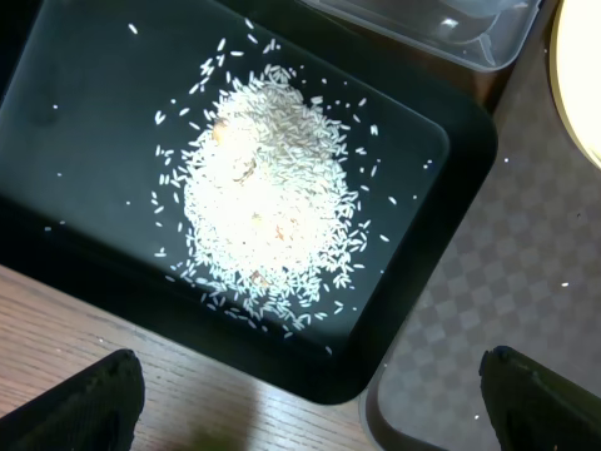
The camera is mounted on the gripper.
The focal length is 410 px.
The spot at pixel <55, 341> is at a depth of 26.5 cm.
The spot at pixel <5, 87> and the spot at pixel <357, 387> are 26.7 cm apart.
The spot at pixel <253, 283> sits 25.9 cm from the camera.
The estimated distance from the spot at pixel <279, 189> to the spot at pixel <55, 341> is 17.6 cm.
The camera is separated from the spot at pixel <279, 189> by 24.9 cm.
